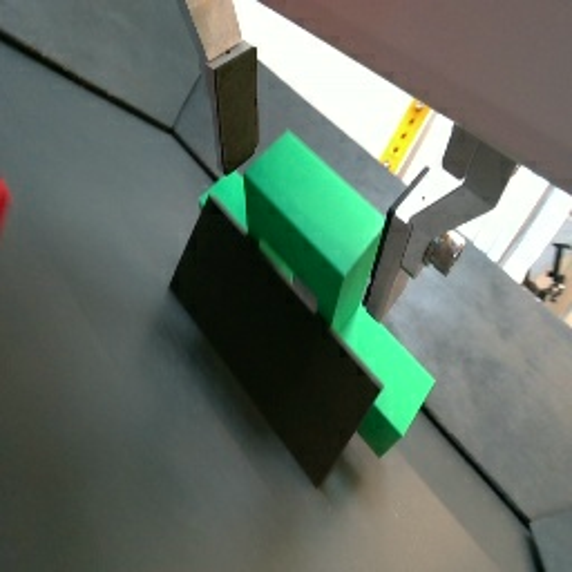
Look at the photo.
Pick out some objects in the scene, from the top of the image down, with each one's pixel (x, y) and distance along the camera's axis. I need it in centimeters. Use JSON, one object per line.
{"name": "yellow perforated strip", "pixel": [416, 115], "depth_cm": 53.8}
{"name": "black rectangular plate", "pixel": [284, 356], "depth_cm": 17.4}

